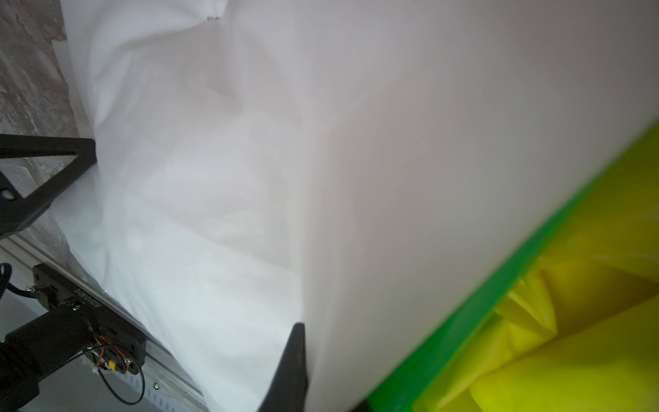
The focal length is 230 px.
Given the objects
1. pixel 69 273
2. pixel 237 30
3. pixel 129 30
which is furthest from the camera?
pixel 69 273

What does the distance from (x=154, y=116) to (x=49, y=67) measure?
0.142 m

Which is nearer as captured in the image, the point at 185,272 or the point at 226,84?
the point at 226,84

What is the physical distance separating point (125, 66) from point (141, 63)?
1.6cm

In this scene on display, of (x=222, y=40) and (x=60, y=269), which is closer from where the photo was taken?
(x=222, y=40)

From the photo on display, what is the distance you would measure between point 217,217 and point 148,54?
0.316ft

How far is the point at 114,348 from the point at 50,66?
31.1cm

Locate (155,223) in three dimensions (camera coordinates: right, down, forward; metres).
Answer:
(-0.107, 0.012, 0.150)

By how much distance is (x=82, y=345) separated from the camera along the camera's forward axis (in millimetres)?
286

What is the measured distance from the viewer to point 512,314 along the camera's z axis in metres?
0.128

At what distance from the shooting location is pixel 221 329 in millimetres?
143

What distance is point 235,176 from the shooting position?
0.125 m

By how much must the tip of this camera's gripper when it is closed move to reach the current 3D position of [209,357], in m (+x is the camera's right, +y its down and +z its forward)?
(-0.074, 0.045, 0.058)

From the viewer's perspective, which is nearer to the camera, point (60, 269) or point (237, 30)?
point (237, 30)

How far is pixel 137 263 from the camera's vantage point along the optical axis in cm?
15.8

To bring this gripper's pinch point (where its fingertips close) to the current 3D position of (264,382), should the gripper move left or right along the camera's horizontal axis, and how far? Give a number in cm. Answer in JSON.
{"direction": "left", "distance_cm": 3.5}

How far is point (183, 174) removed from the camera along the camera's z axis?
13.3 centimetres

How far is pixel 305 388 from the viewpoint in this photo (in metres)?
0.070

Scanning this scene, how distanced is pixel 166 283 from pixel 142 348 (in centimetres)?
22.0

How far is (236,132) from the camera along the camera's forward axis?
0.120 m

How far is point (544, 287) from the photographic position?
12.6cm

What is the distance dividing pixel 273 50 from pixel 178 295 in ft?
0.487

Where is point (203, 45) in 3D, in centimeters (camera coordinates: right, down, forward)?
(-6.1, -7.7, 12.0)

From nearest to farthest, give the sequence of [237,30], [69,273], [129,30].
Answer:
[237,30], [129,30], [69,273]

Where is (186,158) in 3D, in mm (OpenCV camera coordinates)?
(-75, -24, 130)

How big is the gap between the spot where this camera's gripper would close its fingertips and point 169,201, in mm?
116

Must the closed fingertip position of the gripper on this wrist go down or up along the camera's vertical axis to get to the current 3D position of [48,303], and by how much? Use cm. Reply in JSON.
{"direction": "down", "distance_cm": 7.7}
